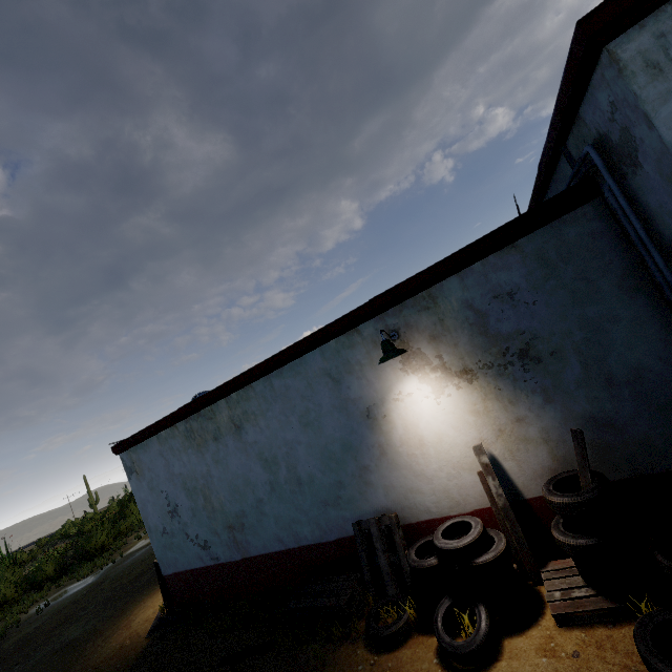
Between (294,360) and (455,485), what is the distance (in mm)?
3245

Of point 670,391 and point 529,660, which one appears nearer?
point 529,660

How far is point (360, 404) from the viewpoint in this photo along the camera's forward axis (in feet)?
18.1

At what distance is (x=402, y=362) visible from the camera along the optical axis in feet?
16.9

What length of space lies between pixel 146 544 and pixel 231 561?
17464 millimetres

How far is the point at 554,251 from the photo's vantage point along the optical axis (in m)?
4.17

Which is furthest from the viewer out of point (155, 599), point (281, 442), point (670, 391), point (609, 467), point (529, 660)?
point (155, 599)

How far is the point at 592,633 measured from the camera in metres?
3.37

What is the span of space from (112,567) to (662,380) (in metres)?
24.4

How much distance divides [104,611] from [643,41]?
17269mm

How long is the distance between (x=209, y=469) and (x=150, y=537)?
307cm

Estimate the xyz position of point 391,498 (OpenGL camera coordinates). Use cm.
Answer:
(89, -262, -543)

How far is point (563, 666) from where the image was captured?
126 inches

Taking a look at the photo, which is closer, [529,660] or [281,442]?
[529,660]

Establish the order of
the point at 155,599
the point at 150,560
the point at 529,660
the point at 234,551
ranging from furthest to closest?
the point at 150,560 > the point at 155,599 > the point at 234,551 > the point at 529,660

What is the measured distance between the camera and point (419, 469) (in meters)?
5.18

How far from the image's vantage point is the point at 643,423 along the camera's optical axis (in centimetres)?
394

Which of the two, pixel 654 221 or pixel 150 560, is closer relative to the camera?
pixel 654 221

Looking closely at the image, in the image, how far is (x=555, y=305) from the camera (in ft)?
13.8

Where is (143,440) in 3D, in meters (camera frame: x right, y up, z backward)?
(-4.64, -2.52, -8.09)

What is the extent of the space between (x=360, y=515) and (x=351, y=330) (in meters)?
3.14

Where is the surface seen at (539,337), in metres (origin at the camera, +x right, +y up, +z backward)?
(2.61, -0.02, -4.32)

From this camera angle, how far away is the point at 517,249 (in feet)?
14.3
